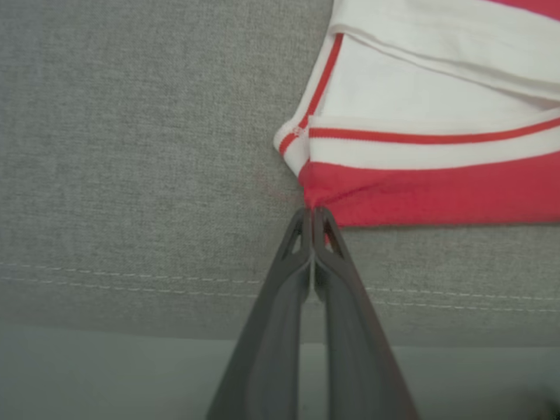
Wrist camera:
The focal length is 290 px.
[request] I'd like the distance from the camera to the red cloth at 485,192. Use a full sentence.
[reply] The red cloth at 485,192 lies at roughly 11.8 cm from the camera.
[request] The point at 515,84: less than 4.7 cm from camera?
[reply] no
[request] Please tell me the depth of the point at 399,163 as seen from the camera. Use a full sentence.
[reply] The estimated depth of the point at 399,163 from the camera is 11.4 cm.
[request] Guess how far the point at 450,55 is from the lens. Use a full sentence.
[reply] The depth of the point at 450,55 is 11.6 cm.
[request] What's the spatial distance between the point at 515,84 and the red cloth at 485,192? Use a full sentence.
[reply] In the real scene, the point at 515,84 and the red cloth at 485,192 are separated by 5.0 cm, point to point.
